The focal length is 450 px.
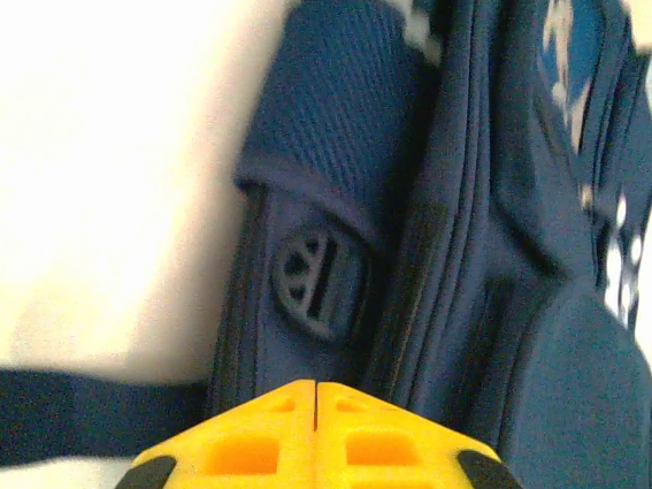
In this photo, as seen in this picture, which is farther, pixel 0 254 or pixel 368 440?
pixel 0 254

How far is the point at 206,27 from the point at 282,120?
0.047 meters

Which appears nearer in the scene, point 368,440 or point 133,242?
point 368,440

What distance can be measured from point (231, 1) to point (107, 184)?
0.078m

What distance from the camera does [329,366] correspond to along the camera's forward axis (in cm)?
13.7

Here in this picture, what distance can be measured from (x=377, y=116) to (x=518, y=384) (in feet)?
0.310

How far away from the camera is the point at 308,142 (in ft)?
0.431

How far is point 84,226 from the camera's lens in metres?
0.123

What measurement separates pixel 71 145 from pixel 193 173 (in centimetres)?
3.7

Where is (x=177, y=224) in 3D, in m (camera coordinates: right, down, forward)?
(-0.047, -0.006, 0.142)

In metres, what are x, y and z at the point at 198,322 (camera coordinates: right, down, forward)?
(-0.043, 0.026, 0.149)

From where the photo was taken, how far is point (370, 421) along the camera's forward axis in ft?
0.242

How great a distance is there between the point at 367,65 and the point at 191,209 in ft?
0.238

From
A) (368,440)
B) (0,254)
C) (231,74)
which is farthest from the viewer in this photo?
(231,74)

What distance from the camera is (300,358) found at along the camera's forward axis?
13.3 centimetres

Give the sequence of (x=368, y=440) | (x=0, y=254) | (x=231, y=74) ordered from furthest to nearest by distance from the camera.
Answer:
(x=231, y=74) > (x=0, y=254) > (x=368, y=440)

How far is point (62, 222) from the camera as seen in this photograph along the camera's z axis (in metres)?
0.119

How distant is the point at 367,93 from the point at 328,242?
0.048 metres

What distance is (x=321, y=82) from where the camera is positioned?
135mm

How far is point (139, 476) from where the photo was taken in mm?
59

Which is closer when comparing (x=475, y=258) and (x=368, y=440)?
(x=368, y=440)

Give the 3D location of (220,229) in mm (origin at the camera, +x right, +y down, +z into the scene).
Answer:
(-36, -5, 154)

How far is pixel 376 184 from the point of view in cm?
14.4
